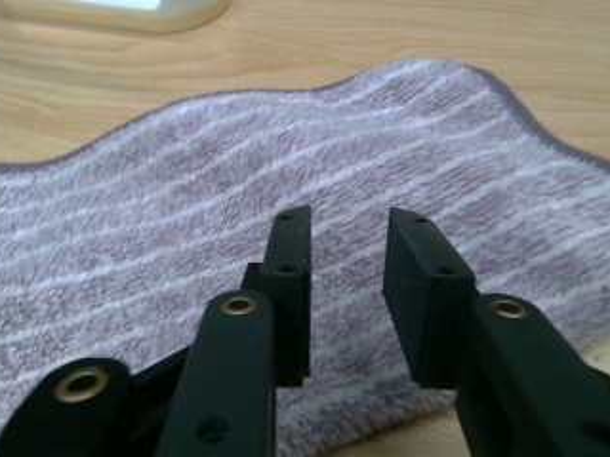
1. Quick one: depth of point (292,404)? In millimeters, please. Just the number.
109
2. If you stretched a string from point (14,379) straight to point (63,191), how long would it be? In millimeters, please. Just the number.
80
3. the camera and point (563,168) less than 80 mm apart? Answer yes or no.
no
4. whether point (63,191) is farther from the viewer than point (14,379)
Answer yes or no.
yes
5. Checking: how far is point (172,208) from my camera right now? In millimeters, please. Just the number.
174
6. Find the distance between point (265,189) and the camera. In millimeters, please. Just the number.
170
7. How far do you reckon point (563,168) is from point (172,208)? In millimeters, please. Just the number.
160
